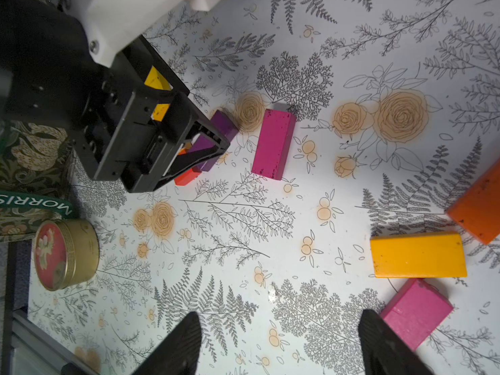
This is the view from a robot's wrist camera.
To grasp the yellow-orange block near (422,255), what opening width is needed (inches)?
1.2 inches.
Distance between the gold tin near (65,242) and the magenta block near (418,308) please
(in inches)
17.0 inches.
Say which is nearer to the lens: the gold tin near (65,242) or the magenta block near (418,308).
The magenta block.
